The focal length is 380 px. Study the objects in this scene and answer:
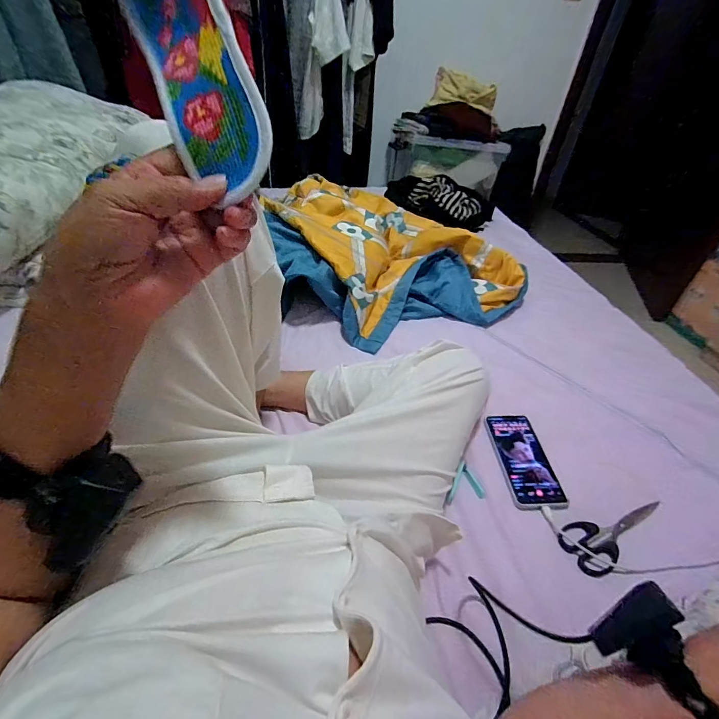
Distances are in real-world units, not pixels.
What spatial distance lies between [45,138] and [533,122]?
220.9 centimetres

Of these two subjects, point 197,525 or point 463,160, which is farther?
point 463,160

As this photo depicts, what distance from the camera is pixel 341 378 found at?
641mm

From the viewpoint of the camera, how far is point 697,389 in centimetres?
81.9

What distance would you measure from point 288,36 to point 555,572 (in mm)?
1884

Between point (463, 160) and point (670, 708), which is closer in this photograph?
point (670, 708)

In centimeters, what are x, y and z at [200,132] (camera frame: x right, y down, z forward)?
(-9.2, -13.2, 22.0)

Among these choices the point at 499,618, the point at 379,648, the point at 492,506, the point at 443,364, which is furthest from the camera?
the point at 443,364

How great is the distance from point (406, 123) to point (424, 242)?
43.60 inches

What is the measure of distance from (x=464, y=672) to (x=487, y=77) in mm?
2433

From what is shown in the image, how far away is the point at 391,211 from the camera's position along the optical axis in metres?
1.139

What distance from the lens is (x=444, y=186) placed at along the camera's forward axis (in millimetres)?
1328

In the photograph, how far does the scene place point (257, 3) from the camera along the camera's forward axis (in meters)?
1.336

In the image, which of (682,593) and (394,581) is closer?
(394,581)

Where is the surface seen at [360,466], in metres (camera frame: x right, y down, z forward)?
(0.001, 0.123, 0.434)

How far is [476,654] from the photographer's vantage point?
0.411 m

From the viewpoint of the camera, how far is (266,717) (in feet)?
0.556

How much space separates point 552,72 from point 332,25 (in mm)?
1245

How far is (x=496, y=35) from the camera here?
186.1 cm

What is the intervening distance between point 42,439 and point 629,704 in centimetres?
45.3

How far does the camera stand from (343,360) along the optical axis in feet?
2.550

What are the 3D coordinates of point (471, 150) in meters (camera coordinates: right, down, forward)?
(0.512, -0.956, 1.730)

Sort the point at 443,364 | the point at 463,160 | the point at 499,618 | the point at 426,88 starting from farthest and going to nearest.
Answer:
the point at 426,88 → the point at 463,160 → the point at 443,364 → the point at 499,618
